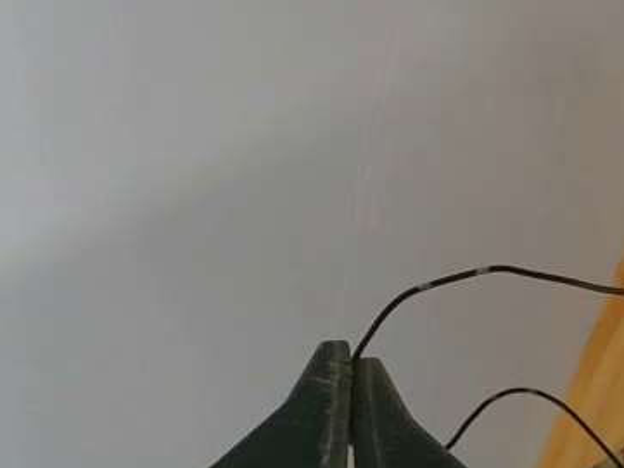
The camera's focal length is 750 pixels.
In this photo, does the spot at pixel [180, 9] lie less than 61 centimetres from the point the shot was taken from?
yes

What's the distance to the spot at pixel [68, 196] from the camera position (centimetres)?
about 48.7 centimetres

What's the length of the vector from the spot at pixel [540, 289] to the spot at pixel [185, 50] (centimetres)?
about 33.6 centimetres

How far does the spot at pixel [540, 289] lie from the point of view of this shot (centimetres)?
about 60.1 centimetres

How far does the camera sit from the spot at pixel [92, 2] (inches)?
about 17.2 inches

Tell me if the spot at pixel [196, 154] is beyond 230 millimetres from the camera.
yes

